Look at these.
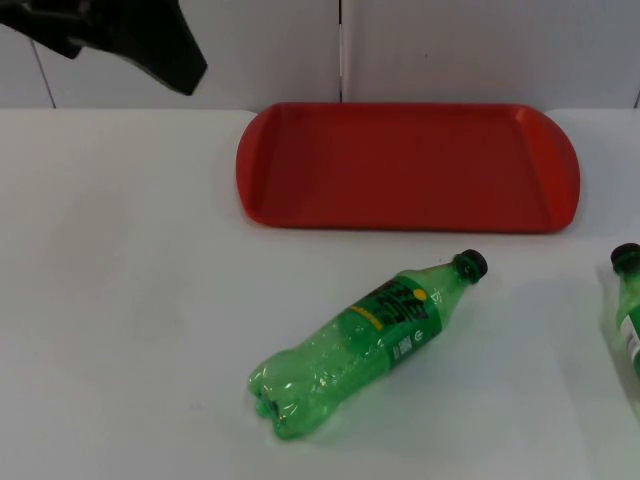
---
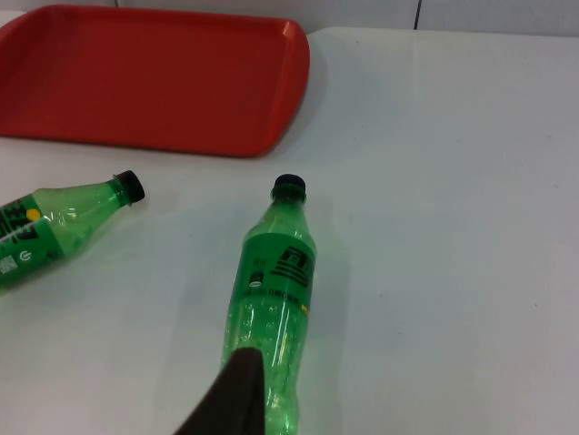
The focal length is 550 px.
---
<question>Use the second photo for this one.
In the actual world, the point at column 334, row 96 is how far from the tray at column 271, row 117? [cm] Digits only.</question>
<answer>8.5</answer>
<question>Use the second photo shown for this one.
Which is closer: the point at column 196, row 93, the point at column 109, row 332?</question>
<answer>point at column 109, row 332</answer>
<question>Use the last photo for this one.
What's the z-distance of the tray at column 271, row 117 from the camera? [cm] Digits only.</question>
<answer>60.8</answer>
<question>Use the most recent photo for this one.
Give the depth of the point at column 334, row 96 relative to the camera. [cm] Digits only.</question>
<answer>64.1</answer>
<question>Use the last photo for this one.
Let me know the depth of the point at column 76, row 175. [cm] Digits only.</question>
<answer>55.8</answer>
